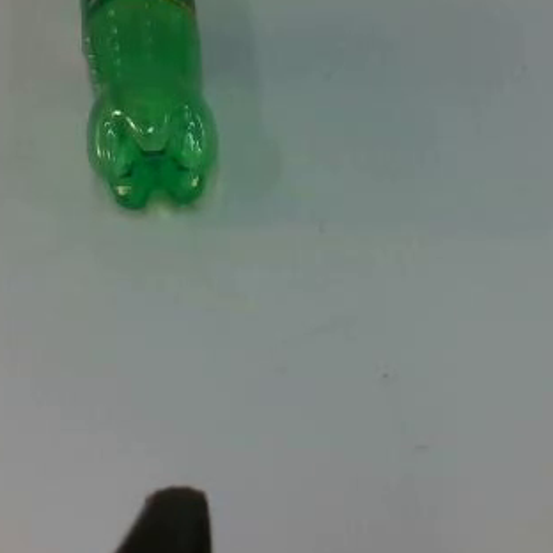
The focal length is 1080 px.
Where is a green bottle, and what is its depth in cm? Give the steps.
Pixel: (149, 119)
Endpoints: (84, 43), (198, 36)
Size in the image = sqrt((198 - 84)**2 + (43 - 36)**2) = 114 px
Real size ~ 5.6 cm
Depth = focal length * real size / size in the image = 1080 * 5.6 / 114 = 53.1 cm
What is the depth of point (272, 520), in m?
0.416
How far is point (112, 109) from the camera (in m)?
0.503
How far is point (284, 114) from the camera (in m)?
0.566
